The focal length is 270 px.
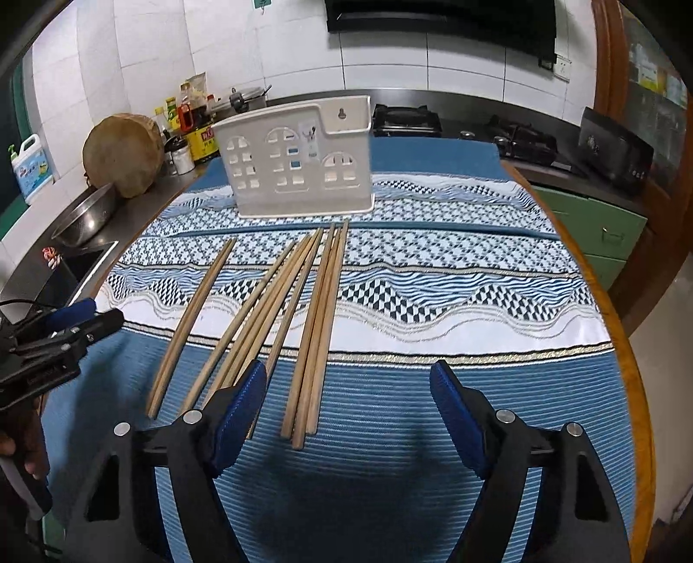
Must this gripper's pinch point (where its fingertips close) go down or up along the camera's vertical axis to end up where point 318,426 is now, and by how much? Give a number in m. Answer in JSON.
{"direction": "down", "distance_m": 0.054}

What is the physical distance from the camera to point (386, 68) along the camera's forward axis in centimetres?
73.7

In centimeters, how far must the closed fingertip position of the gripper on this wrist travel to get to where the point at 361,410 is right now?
6.2

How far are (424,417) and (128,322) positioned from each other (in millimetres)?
334

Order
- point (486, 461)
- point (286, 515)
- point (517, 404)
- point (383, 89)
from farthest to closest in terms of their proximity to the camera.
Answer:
point (383, 89)
point (517, 404)
point (286, 515)
point (486, 461)

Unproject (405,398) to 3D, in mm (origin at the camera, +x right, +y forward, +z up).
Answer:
(42, 175, -73)

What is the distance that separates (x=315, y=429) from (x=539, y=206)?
0.40 meters

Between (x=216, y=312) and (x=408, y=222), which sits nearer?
(x=216, y=312)

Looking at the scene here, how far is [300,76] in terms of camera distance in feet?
2.58

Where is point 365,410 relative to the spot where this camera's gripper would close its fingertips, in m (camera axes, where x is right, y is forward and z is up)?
(0.013, 0.043, -0.044)

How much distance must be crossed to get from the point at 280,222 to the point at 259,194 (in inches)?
1.89

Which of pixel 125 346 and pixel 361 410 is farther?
pixel 125 346

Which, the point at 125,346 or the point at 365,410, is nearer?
the point at 365,410

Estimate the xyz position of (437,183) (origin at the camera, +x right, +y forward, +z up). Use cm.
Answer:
(14.4, 37.5, 17.3)

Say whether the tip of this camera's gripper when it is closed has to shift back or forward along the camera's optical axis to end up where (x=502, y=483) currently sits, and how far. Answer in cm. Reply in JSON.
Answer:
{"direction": "back", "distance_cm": 8.5}

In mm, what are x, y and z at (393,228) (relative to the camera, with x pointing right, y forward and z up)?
(56, 300, 77)

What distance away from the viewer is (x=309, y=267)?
26.8 centimetres

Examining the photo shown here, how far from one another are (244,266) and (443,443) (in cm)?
25.9

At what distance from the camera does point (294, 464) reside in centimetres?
14.8

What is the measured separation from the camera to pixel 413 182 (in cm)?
38.0

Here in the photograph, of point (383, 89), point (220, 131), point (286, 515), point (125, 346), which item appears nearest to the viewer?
point (286, 515)

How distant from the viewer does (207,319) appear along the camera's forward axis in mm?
238

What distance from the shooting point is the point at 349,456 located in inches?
5.94

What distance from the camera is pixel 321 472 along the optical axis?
145 mm

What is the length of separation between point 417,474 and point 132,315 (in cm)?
34.2

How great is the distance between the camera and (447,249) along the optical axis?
0.891ft

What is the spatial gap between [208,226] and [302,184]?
16.0 cm
